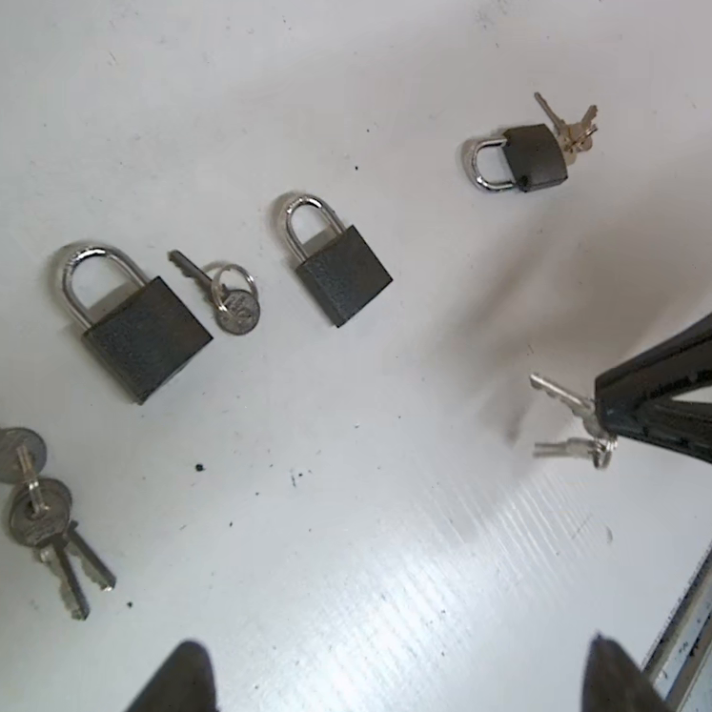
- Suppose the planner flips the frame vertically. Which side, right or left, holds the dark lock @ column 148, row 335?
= left
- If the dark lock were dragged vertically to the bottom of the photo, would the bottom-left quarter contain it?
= yes
